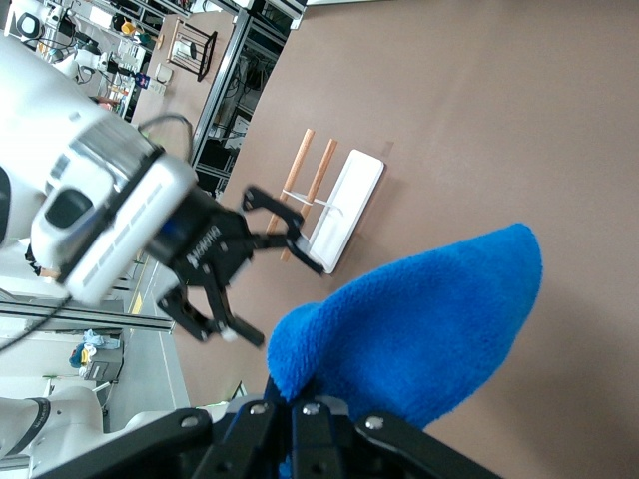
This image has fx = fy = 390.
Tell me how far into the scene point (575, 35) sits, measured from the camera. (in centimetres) I'd say 48.7 centimetres.
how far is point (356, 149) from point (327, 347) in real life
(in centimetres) Somewhere around 69.2 centimetres.
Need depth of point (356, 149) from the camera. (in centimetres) 79.4 centimetres, roughly.
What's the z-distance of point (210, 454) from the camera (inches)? 3.6 inches, roughly.
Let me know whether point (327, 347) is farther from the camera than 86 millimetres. yes
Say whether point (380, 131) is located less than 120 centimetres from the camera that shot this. yes
